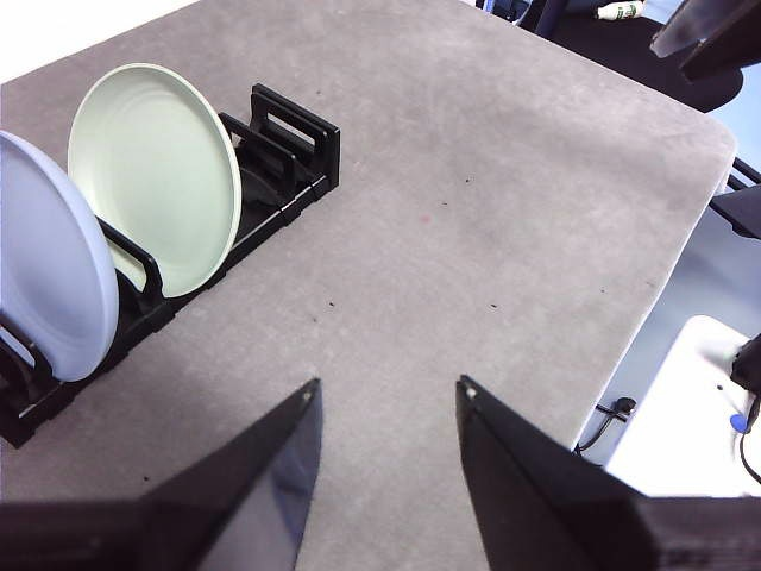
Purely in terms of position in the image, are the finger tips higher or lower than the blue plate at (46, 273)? lower
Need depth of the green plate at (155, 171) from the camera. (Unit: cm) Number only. 48.9
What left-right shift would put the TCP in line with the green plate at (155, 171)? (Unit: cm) 21.1 left
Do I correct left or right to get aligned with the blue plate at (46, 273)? left
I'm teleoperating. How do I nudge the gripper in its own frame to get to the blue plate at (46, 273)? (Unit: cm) 27.4 left, then 7.0 down, then 29.6 forward
